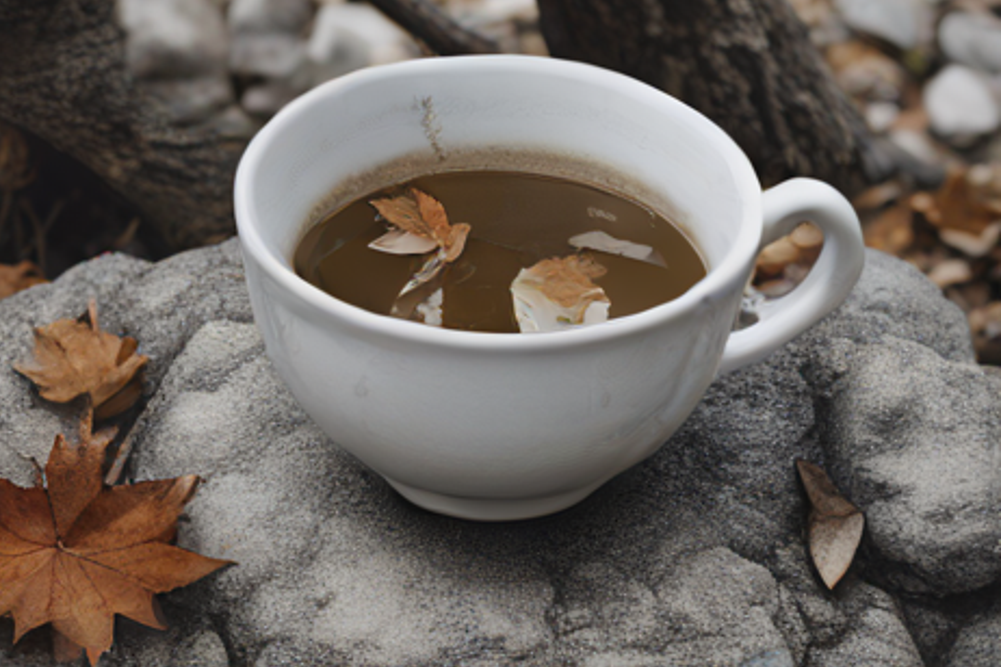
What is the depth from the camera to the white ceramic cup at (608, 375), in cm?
49.9
